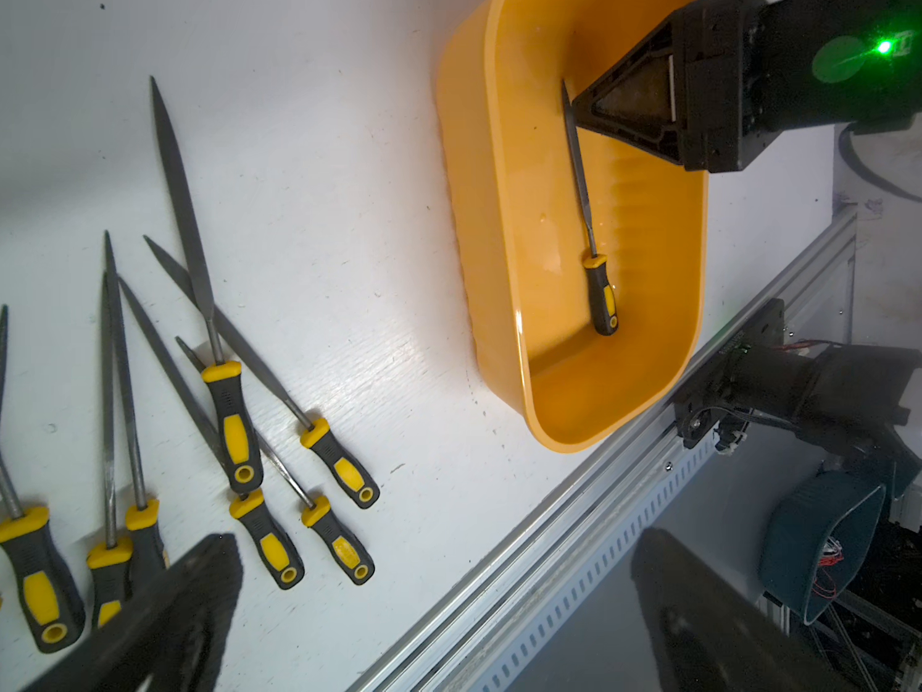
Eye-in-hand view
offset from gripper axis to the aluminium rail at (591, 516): 142 millimeters to the right, 243 millimeters down.
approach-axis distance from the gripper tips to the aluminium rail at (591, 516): 204 millimeters.
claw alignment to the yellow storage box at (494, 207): 26 millimeters to the right, 42 millimeters up.
